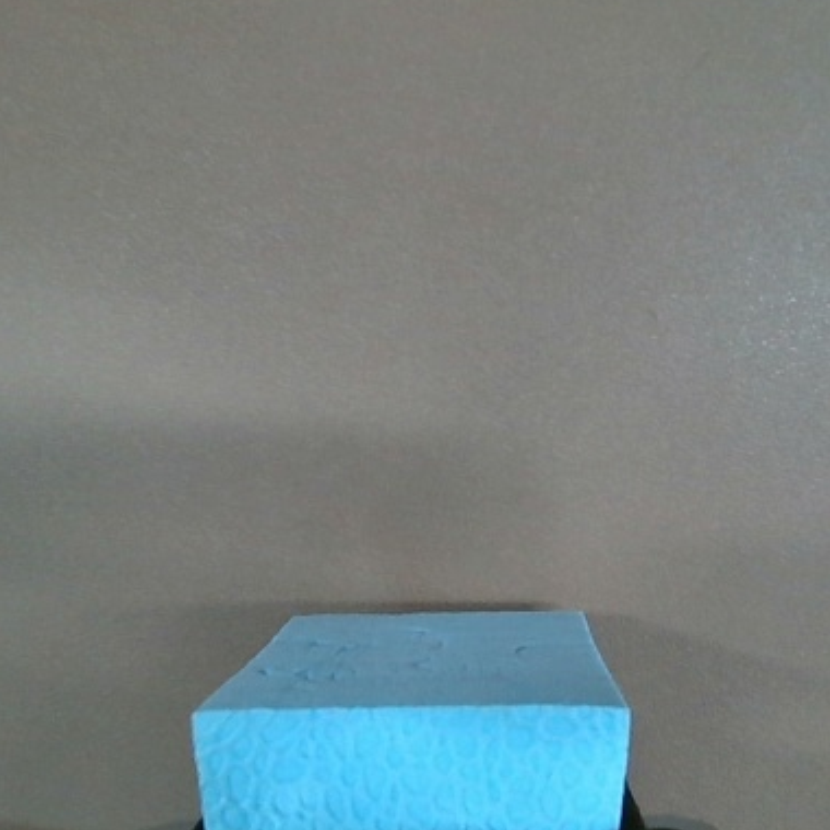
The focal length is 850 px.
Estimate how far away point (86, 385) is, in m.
0.189
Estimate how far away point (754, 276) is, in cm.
18.0
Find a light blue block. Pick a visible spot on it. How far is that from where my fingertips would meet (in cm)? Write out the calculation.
Where the fingertips would meet: pixel (432, 772), depth ≈ 16.4 cm
Light blue block: pixel (411, 772), depth ≈ 11.6 cm
Ahead = object depth - fingertip depth = 11.6 - 16.4 = -4.8 cm
Right of the fingertips ≈ 0.0 cm
Down from the fingertips ≈ -1.7 cm
Total distance = √(ahead² + right² + down²) = √((-4.8)² + 0.0² + (-1.7)²) = 5.1 cm
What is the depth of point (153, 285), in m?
0.186
